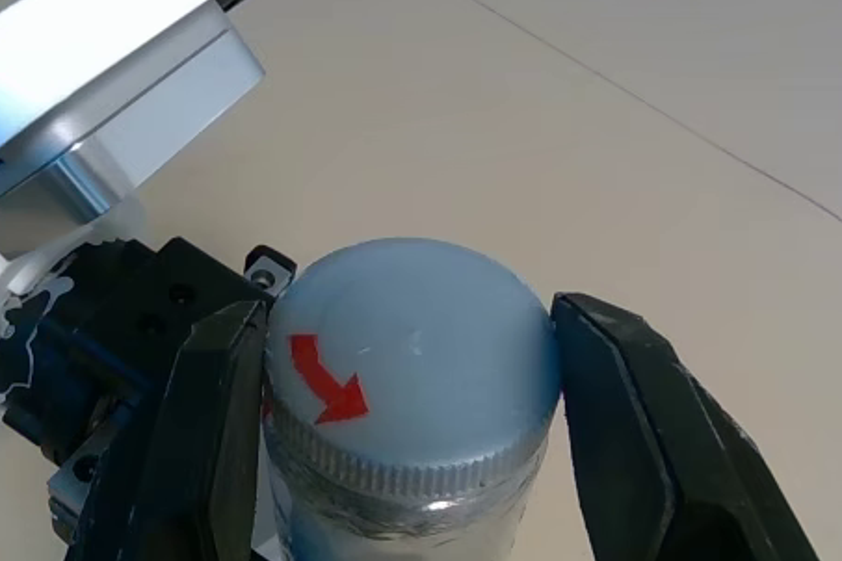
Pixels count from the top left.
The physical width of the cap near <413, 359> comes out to 4.9 centimeters.
